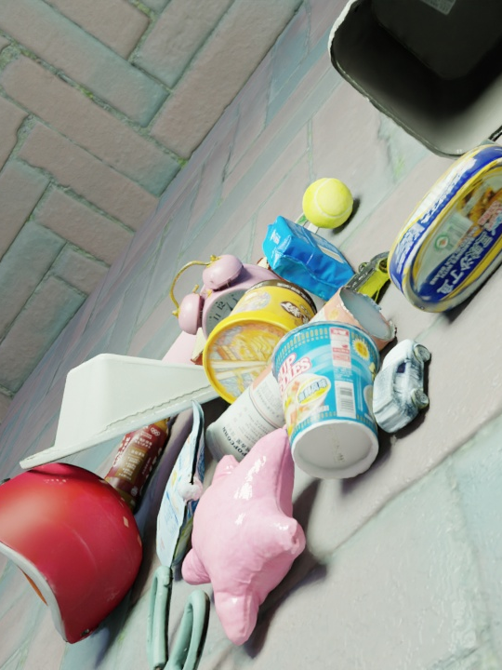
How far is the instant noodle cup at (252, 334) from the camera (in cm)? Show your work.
Endpoints: (301, 288), (211, 385)
Physical size ≈ 14.4 cm
Apparent size = √((301 − 211)² + (385 − 288)²) = 132 px
Focal length ≈ 850 px
Distance from the camera = focal length × physical size ÷ apparent size = 850 × 14.4 ÷ 132 = 92.7 cm
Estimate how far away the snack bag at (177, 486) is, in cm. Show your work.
Endpoints: (202, 410), (162, 566)
Physical size ≈ 16.5 cm
Apparent size = √((202 − 162)² + (566 − 410)²) = 161 px
Distance from the camera = focal length × physical size ÷ apparent size = 850 × 16.5 ÷ 161 = 87.1 cm
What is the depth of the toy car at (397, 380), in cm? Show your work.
Endpoints: (401, 340), (398, 431)
Physical size ≈ 7.4 cm
Apparent size = √((401 − 398)² + (431 − 340)²) = 91 px
Distance from the camera = focal length × physical size ÷ apparent size = 850 × 7.4 ÷ 91 = 69.1 cm
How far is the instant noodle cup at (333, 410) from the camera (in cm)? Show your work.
Endpoints: (327, 320), (327, 480)
Physical size ≈ 13.5 cm
Apparent size = 480 − 320 = 160 px
Distance from the camera = focal length × physical size ÷ apparent size = 850 × 13.5 ÷ 160 = 71.7 cm
